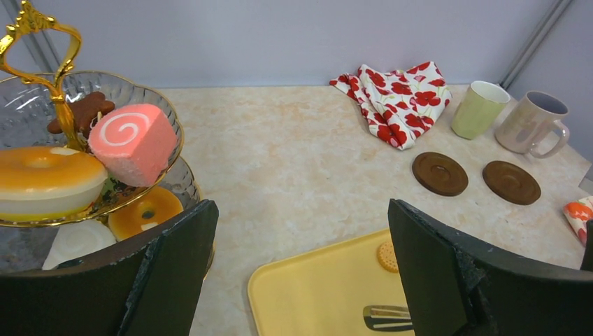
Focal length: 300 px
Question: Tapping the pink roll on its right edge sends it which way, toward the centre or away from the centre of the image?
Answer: away from the centre

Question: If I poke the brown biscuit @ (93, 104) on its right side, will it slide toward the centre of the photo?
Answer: no

